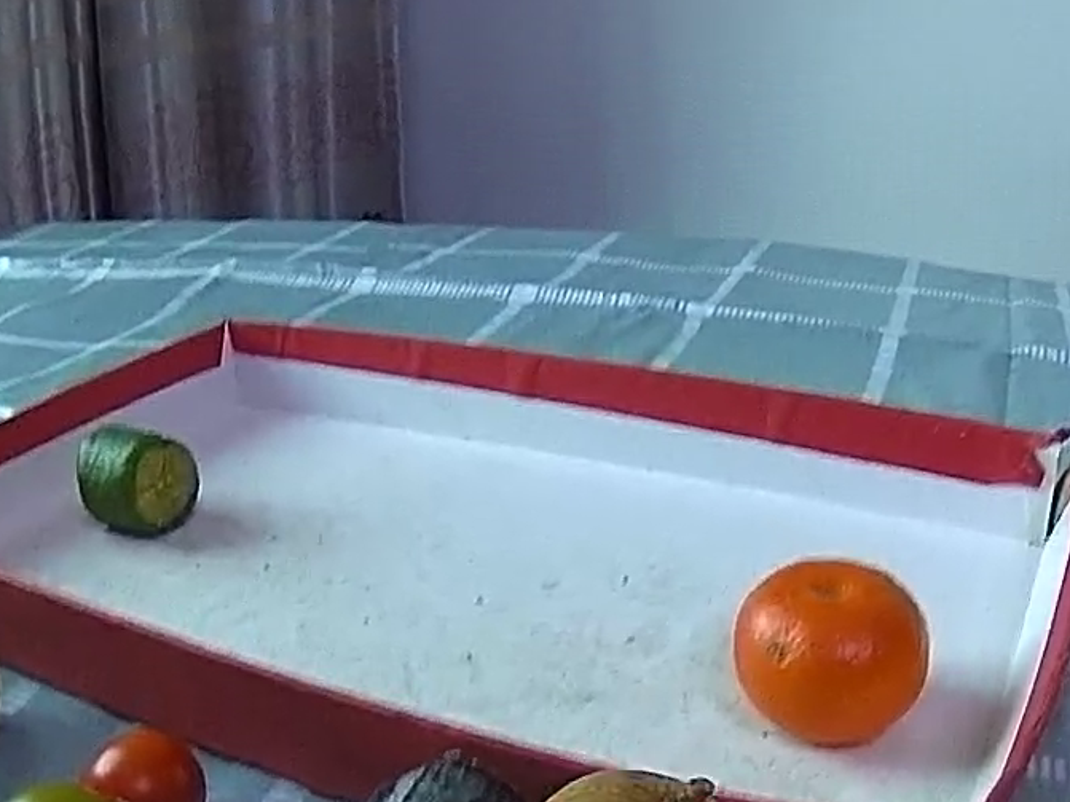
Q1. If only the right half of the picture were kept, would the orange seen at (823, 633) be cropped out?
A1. no

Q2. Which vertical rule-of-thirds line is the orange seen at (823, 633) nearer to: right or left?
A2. right

